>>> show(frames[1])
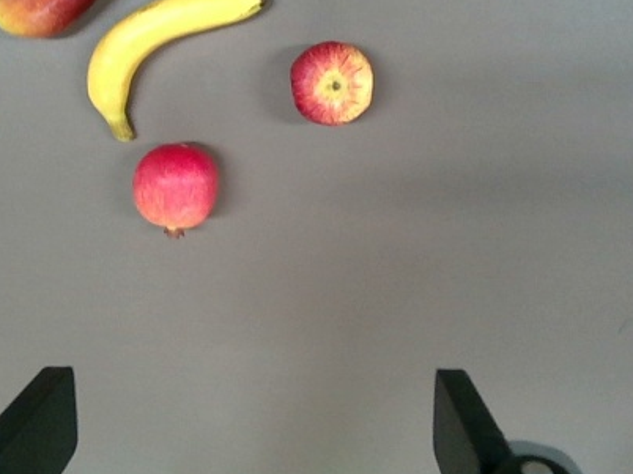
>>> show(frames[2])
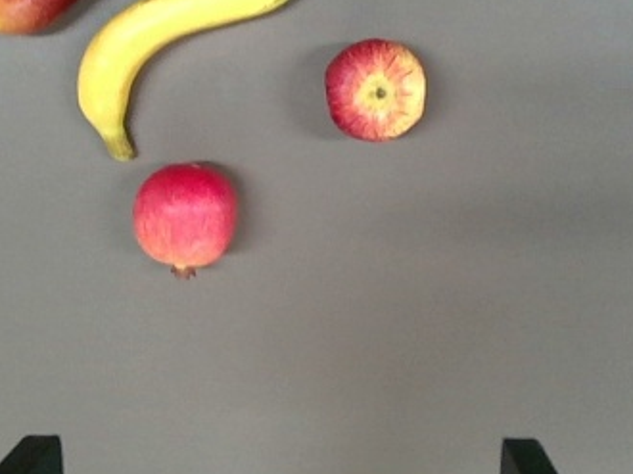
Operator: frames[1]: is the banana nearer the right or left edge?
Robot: Left
